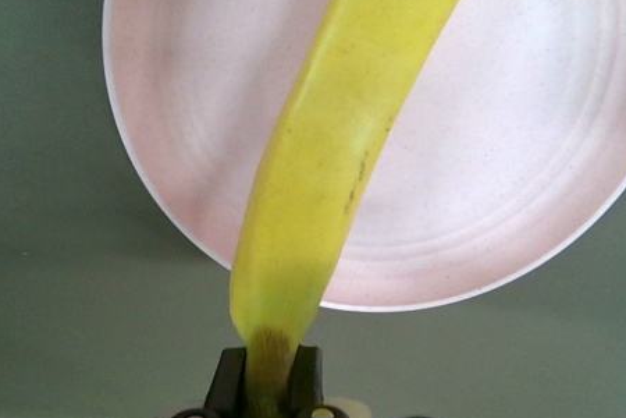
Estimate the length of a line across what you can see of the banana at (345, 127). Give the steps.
Real size ≈ 2.7 cm
Edge pixels: (286, 102), (383, 144)
Size in pixels = √((383 - 286)² + (144 - 102)²) = 106 px
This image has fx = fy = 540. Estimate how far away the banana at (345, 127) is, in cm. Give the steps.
Distance = focal length · real size / size in pixels = 540 · 2.7 / 106 = 13.8 cm
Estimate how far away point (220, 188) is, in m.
0.222
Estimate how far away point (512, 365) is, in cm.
26.8
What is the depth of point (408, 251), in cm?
23.2
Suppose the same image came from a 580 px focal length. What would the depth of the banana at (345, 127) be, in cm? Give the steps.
Distance = focal length · real size / size in pixels = 580 · 2.7 / 106 = 14.8 cm
